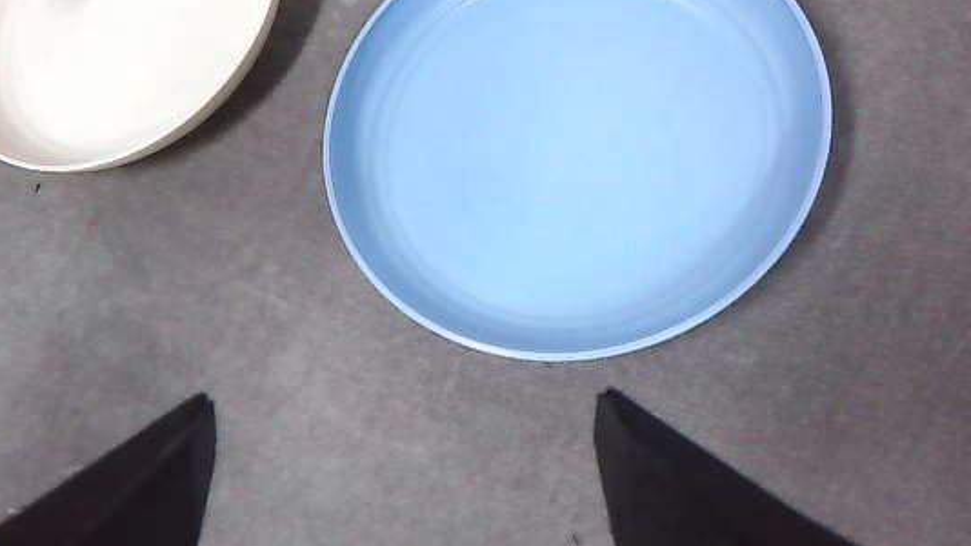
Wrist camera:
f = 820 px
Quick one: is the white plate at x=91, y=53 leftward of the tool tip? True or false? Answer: true
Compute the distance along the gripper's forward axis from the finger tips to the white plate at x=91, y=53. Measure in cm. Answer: 34.5 cm
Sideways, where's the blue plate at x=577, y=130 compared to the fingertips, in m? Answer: right by 0.073 m
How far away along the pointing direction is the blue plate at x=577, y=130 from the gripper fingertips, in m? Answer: 0.235 m
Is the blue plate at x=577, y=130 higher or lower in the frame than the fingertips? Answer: higher
